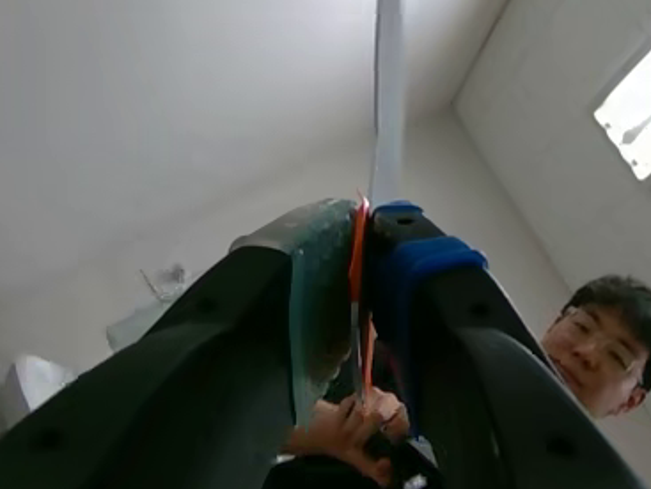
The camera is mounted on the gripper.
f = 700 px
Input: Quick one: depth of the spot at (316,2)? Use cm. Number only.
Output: 168.3
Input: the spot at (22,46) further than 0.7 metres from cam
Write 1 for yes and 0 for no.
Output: 1
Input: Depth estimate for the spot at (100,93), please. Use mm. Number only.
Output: 1650
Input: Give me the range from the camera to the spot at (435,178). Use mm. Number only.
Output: 2747
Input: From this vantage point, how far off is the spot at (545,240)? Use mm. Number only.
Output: 2655
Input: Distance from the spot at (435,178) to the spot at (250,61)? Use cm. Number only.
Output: 115.3
